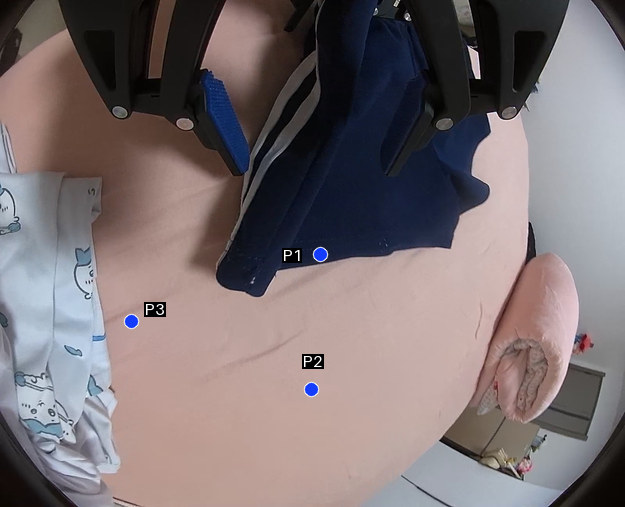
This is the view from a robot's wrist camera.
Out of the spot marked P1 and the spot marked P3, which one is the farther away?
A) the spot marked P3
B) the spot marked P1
B) the spot marked P1
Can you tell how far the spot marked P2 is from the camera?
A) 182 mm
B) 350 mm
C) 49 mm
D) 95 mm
A) 182 mm
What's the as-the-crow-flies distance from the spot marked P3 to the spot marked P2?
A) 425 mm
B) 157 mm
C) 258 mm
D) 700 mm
B) 157 mm
